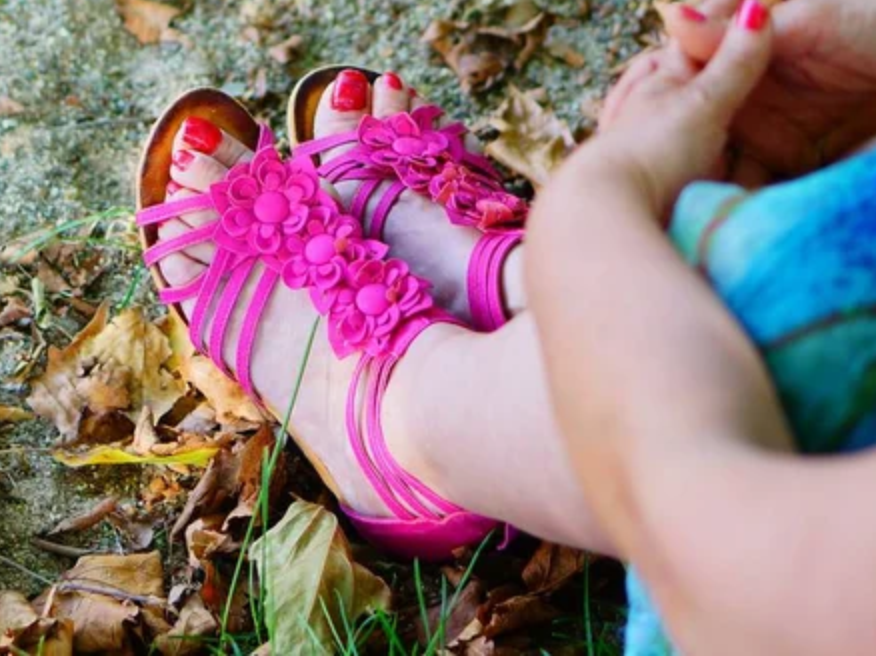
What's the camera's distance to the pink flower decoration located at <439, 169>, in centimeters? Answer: approximately 87.6 cm
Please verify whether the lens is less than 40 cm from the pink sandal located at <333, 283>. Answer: no
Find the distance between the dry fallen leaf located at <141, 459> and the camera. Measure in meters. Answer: approximately 0.819 m
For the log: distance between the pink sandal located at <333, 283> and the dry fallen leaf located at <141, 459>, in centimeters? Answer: approximately 11.2 cm
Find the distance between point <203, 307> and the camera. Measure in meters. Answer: approximately 0.844 m
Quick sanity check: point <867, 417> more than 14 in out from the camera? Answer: yes
